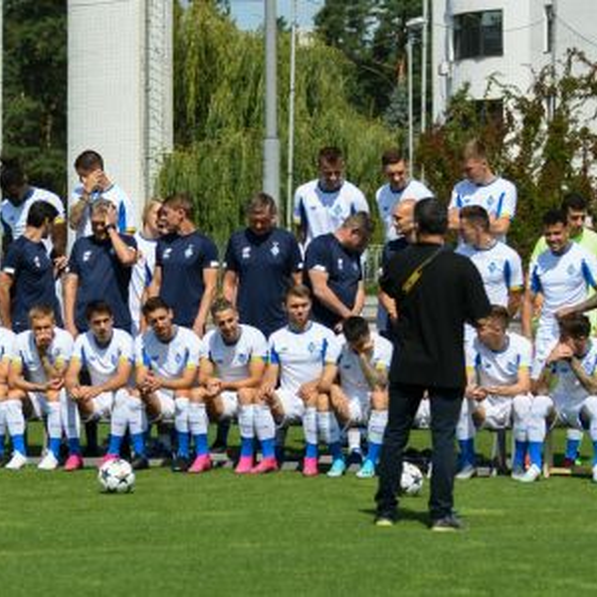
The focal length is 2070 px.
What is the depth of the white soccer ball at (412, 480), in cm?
1455.5
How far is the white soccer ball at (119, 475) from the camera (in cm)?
1480.5
